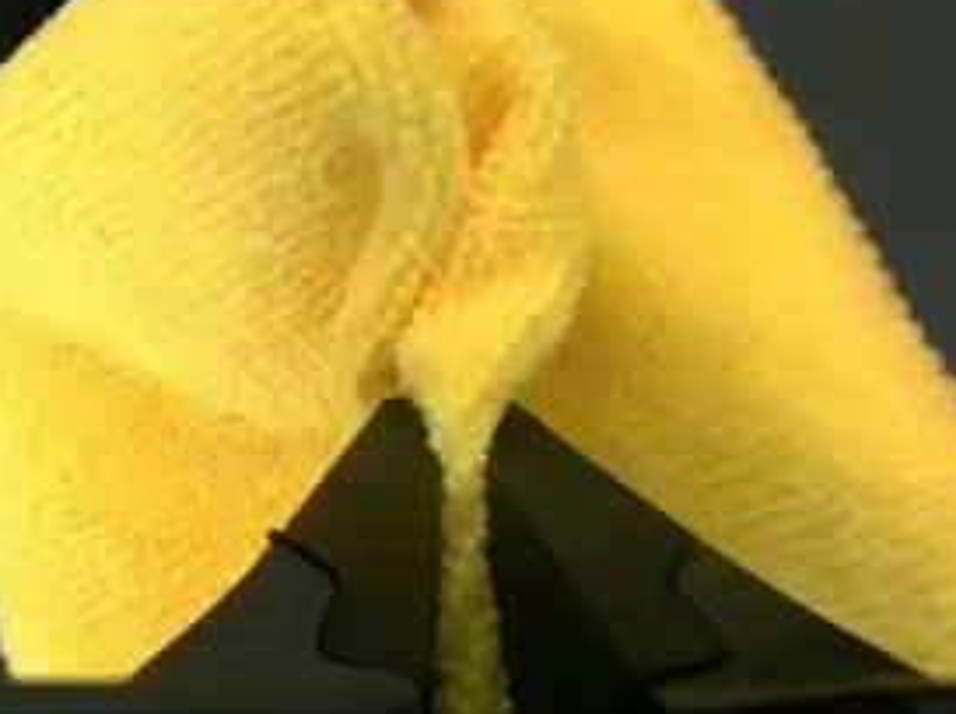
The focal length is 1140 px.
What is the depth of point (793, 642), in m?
0.06
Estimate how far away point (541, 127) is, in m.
0.10
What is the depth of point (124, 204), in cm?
11.7
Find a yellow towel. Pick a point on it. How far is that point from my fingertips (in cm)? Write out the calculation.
Where the fingertips would meet: pixel (447, 445), depth ≈ 10.9 cm
Yellow towel: pixel (386, 155), depth ≈ 10.2 cm
Forward = object depth - fingertip depth = 10.2 - 10.9 = -0.7 cm
Right of the fingertips ≈ -0.6 cm
Down from the fingertips ≈ -2.7 cm
Distance = sqrt(forward^2 + right^2 + down^2) = sqrt((-0.7)^2 + (-0.6)^2 + (-2.7)^2) = 2.9 cm
